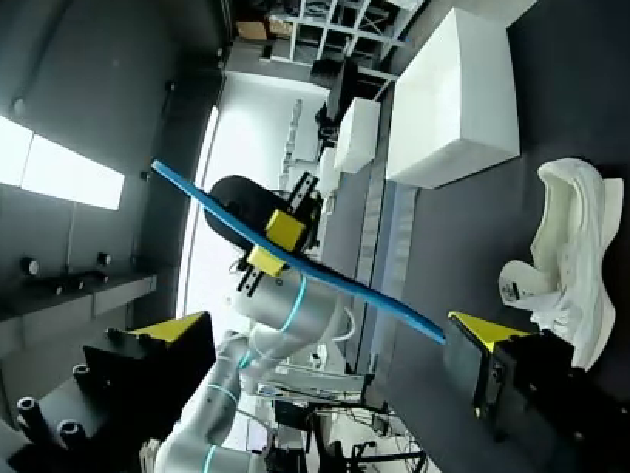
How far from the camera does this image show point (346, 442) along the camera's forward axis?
3.41 meters

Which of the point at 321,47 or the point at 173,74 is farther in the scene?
the point at 173,74

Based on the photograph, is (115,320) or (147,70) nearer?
(147,70)

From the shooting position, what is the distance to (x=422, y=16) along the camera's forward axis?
9.698ft

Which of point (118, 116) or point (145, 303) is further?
point (145, 303)

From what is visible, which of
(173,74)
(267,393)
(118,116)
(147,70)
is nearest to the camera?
(267,393)

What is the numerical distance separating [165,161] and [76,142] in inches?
81.97

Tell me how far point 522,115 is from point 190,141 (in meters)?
4.96

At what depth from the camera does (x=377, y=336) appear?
1.21 meters

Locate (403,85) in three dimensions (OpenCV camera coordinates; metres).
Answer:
(0.239, -0.403, 0.785)

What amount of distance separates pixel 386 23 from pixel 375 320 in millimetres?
4208

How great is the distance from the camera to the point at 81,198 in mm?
1700

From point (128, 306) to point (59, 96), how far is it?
345.5 cm

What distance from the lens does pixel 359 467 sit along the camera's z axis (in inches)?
103.87

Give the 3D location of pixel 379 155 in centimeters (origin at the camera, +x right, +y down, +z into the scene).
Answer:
(30.2, -38.0, 147.6)

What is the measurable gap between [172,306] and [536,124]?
17.091 ft

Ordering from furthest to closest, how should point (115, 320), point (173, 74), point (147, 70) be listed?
1. point (173, 74)
2. point (115, 320)
3. point (147, 70)

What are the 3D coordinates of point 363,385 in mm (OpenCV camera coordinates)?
(303, 981, 1951)

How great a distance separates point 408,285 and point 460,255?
29.1 cm

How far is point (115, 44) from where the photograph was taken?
2604mm

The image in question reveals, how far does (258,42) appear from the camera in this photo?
4663mm

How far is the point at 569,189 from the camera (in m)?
0.33

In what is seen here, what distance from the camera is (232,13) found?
13.279ft
